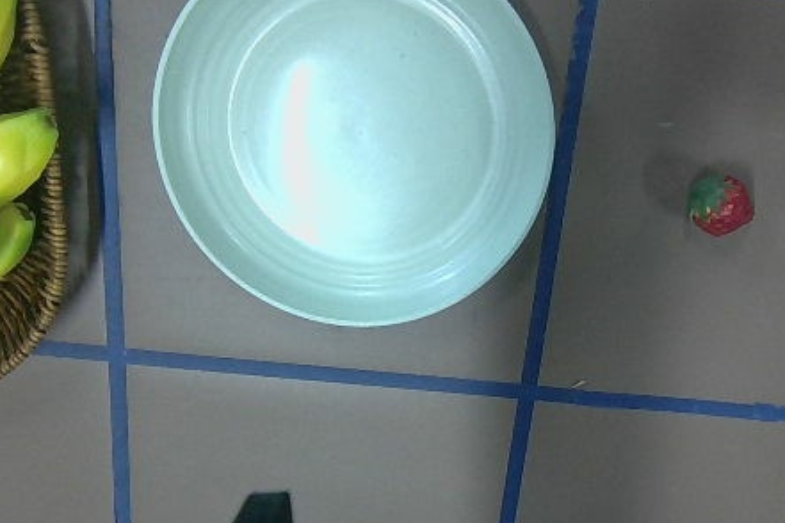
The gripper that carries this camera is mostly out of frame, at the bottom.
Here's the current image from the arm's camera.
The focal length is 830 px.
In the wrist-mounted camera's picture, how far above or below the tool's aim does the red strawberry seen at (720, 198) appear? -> 1.4 inches up.
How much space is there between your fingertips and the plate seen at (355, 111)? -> 12.1 inches.
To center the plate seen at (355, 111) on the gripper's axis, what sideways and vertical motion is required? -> 3.2 inches to the left, 3.1 inches up.
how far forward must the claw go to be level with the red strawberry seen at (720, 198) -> 11.1 inches.
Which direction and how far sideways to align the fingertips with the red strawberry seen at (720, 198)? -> 4.1 inches to the right.
